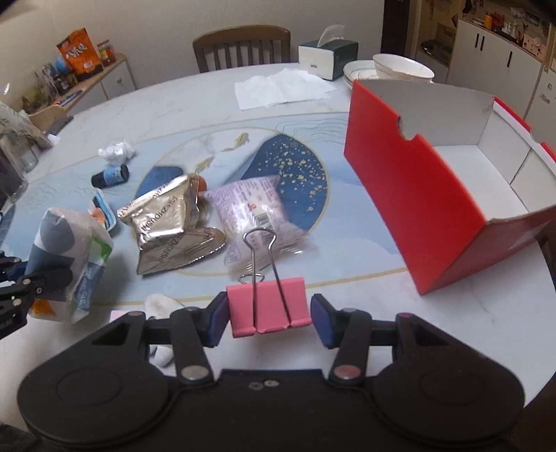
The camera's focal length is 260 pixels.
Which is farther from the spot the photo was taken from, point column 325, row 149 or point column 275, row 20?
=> point column 275, row 20
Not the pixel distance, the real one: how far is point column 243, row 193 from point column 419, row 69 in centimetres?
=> 42.4
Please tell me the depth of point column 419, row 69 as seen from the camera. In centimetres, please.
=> 34.9
